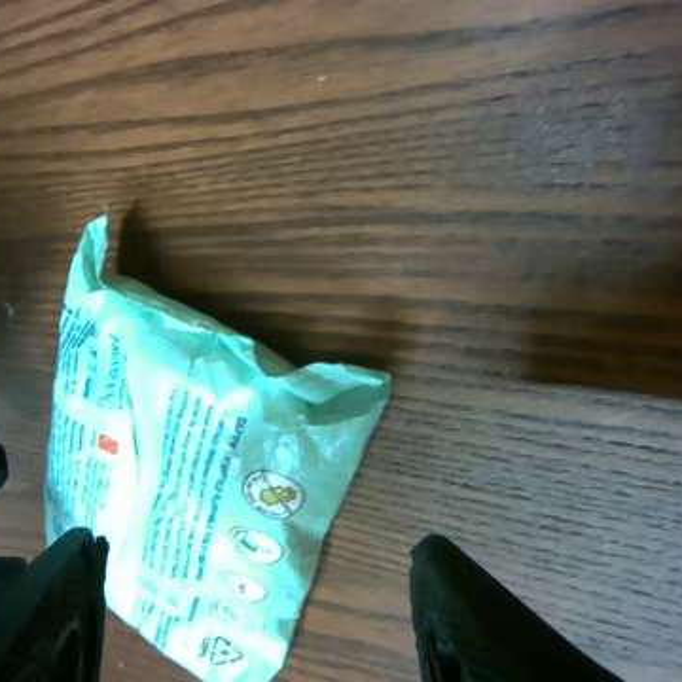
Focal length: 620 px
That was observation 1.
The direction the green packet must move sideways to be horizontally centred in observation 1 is right.
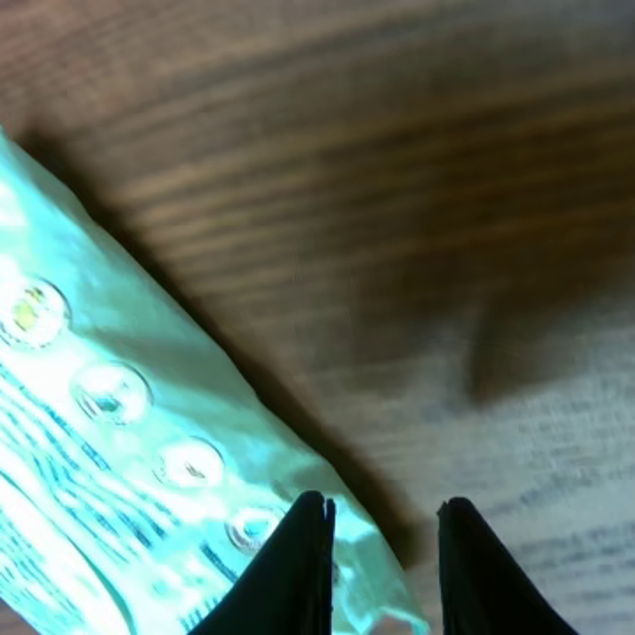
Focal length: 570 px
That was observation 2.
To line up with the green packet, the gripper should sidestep left.
